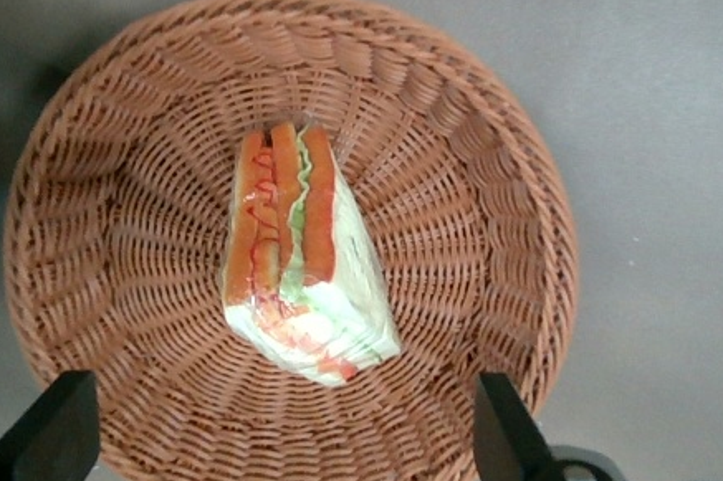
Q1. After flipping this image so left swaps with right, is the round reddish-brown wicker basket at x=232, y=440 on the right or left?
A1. right

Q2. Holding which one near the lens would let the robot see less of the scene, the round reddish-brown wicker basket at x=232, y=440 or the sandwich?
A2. the round reddish-brown wicker basket

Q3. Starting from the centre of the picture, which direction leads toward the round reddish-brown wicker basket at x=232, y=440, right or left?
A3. left

